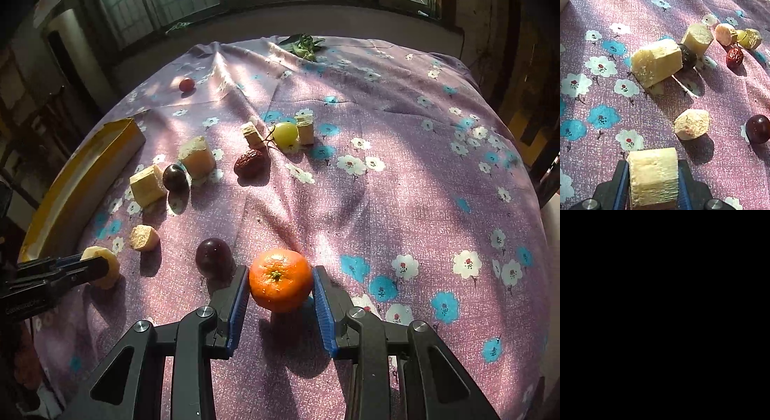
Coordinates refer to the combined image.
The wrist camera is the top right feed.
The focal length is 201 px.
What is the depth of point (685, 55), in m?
0.176
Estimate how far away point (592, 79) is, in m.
0.159
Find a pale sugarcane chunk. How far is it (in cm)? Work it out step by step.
Pixel: (653, 180)
Edge pixels: (629, 181), (678, 178)
Span in the image = sqrt((678 - 629)^2 + (181 - 178)^2) = 49 px
Physical span: about 2.6 cm
Distance from the camera = focal length * physical span / span in the image = 201 * 2.6 / 49 = 10.7 cm
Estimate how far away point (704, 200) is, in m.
0.084
